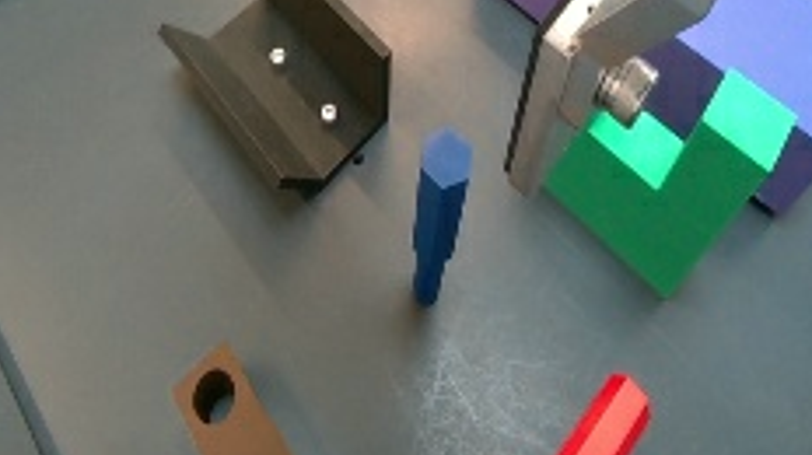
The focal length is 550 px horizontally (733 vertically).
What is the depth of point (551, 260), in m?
0.313
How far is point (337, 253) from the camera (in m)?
0.315
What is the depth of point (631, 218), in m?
0.292
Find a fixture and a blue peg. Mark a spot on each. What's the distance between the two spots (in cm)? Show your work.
Fixture: pixel (288, 75), depth ≈ 36.3 cm
Blue peg: pixel (442, 215), depth ≈ 23.0 cm
Gap in the image plane ≈ 10.4 cm
Depth gap = 36.3 - 23.0 = 13.3 cm
Distance = sqrt(gap in the image plane^2 + depth gap^2) = sqrt(10.4^2 + 13.3^2) = 16.9 cm
